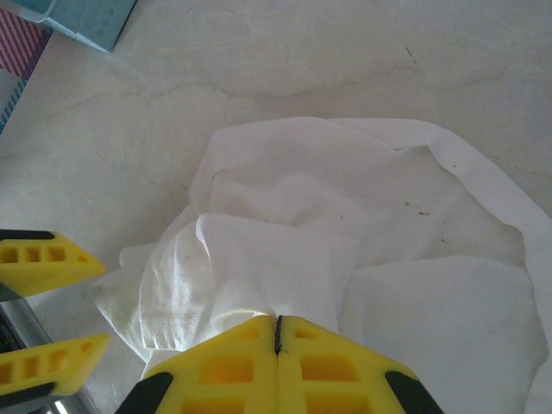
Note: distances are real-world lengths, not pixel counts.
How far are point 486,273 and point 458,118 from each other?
0.364 ft

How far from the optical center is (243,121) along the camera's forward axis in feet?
1.077

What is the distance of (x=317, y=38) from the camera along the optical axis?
1.009 feet

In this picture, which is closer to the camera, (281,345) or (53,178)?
(281,345)

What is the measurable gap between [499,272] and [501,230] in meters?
0.028

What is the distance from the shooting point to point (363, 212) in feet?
0.786

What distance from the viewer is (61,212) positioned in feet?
1.413

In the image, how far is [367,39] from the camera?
11.25 inches

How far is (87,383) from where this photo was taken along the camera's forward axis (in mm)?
361

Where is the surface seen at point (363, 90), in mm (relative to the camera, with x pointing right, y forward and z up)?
(76, 280, 97)

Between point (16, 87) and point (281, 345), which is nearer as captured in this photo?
point (281, 345)

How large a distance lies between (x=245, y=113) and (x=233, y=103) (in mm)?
20

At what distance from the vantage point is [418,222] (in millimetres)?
242

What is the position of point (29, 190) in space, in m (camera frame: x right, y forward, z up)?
(-0.340, 0.471, 0.025)

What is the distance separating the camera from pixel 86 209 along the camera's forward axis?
40.9 centimetres

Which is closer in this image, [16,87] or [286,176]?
[286,176]

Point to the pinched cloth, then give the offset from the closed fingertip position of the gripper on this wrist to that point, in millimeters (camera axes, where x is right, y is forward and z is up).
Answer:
(260, 260), offset (-8, 97, 6)

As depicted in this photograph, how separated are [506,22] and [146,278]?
312 millimetres
